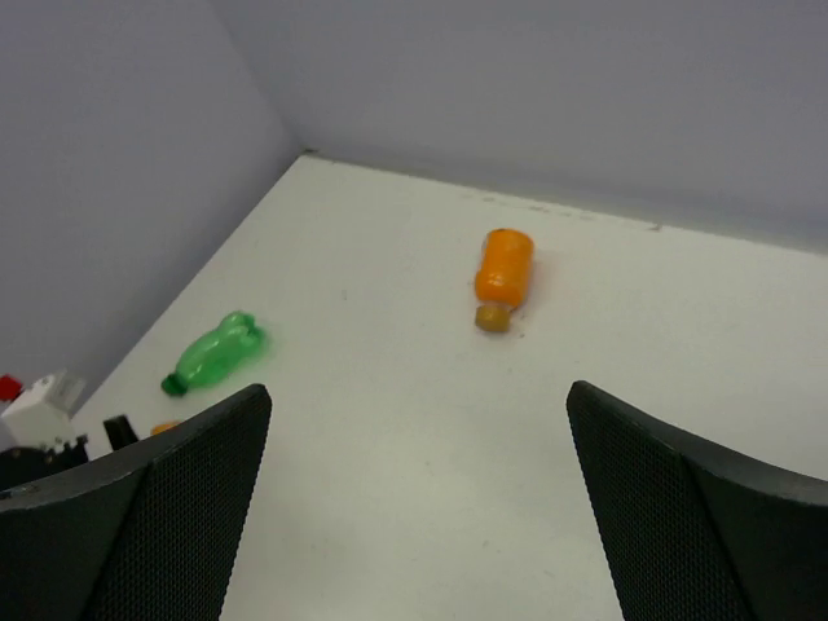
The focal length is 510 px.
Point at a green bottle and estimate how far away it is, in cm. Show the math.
Location: (214, 351)
Opposite edges: (163, 390), (257, 325)
Apparent size = √((257 − 163)² + (390 − 325)²) = 114 px
True size ≈ 16.2 cm
Distance = focal length × true size ÷ apparent size = 510 × 16.2 ÷ 114 = 72.5 cm
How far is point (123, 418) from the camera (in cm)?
47.3
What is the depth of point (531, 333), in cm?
59.9
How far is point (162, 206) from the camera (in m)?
0.825
